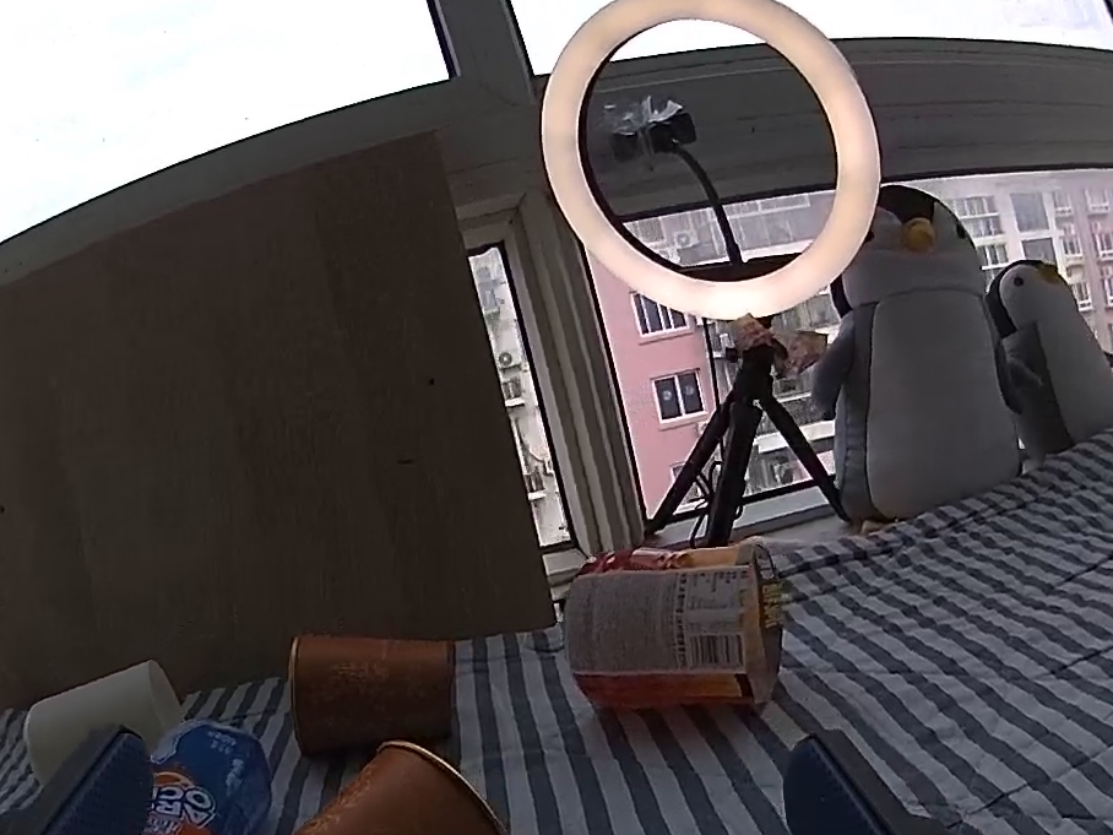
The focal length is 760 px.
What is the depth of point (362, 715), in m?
0.393
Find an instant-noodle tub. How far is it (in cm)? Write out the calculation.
Position in the image: (671, 640)
Edge pixels: (669, 551), (676, 707)
Size in pixels = √((676 − 669)² + (707 − 551)²) = 156 px
Real size ≈ 7.7 cm
Depth = focal length × real size ÷ size in pixels = 760 × 7.7 ÷ 156 = 37.5 cm
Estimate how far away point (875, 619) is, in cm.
40.0
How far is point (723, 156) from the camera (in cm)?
55.7
